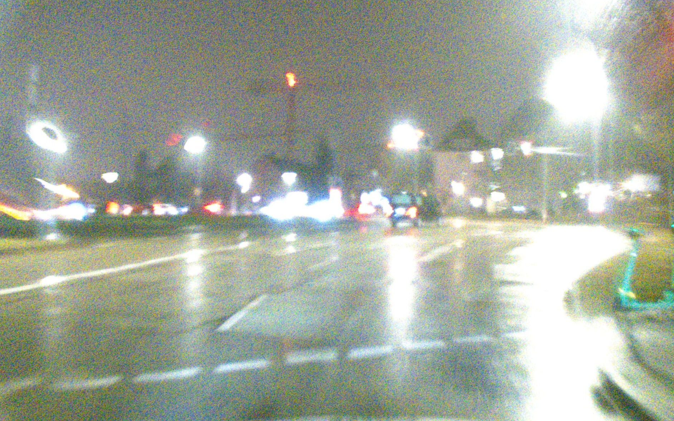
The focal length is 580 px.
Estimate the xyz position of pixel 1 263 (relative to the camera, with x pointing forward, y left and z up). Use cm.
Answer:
(1293, 748, -113)

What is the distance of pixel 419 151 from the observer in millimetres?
45778

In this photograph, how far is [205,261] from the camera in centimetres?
1426

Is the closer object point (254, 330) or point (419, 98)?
point (254, 330)

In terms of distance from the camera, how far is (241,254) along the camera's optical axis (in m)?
16.0

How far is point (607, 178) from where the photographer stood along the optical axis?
3927cm

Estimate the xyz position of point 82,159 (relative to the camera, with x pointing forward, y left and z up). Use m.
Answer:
(27.21, 11.96, 2.27)

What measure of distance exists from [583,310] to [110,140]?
80.9 ft

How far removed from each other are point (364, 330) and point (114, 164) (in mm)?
23632

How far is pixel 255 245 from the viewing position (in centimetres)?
1861

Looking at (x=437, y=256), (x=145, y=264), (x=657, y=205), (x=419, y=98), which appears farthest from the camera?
(x=419, y=98)

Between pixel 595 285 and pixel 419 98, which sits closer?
pixel 595 285

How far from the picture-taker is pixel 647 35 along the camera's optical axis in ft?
17.2

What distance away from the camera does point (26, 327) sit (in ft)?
22.3

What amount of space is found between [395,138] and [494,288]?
3602 centimetres

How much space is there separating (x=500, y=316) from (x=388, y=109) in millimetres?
38665

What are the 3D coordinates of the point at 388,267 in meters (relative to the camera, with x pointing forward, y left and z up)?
(13.28, -1.17, -1.25)

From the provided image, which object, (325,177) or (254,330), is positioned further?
(325,177)

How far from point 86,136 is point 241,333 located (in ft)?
77.0

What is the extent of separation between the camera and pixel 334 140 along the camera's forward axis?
149ft

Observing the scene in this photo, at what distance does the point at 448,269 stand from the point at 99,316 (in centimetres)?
776

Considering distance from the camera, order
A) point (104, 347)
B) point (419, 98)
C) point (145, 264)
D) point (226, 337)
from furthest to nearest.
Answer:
point (419, 98) > point (145, 264) > point (226, 337) > point (104, 347)

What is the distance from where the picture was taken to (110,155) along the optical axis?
90.3ft
